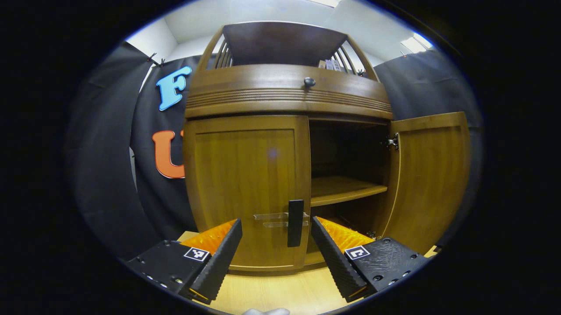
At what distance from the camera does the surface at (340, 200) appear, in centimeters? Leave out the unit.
29.9
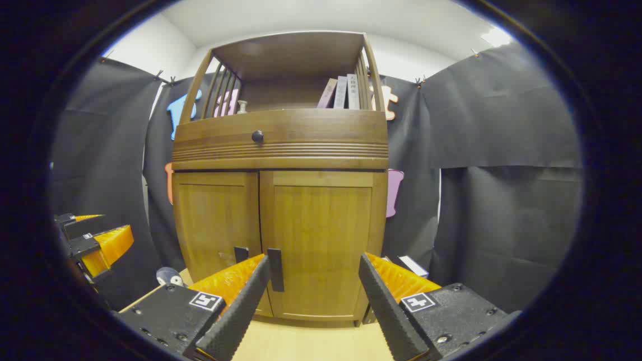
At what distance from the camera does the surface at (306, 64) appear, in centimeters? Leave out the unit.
66.0
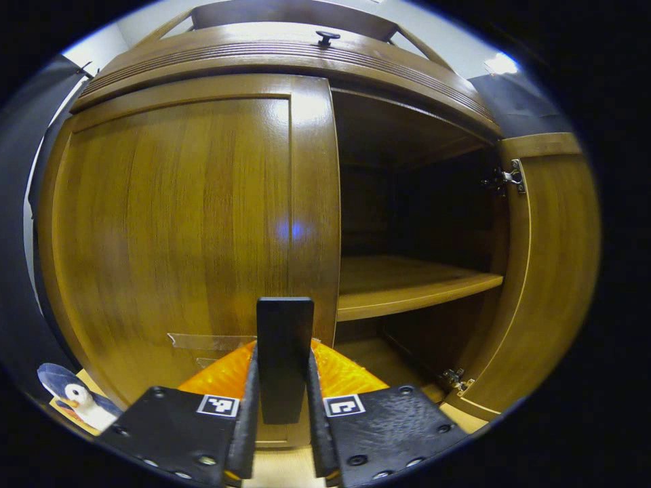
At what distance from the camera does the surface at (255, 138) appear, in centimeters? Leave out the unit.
12.2
